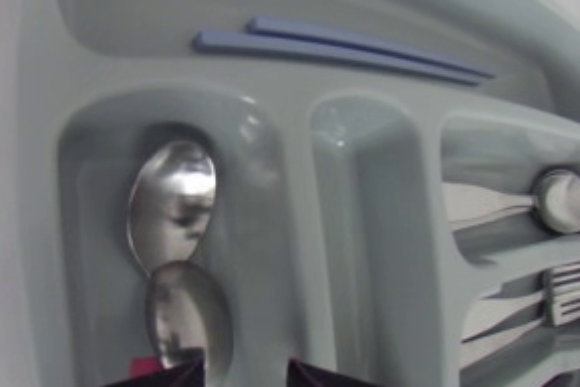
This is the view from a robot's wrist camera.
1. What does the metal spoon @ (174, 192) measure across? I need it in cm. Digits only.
2.4
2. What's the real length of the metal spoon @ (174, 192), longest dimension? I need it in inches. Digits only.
1.4
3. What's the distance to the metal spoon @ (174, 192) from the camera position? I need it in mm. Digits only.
131
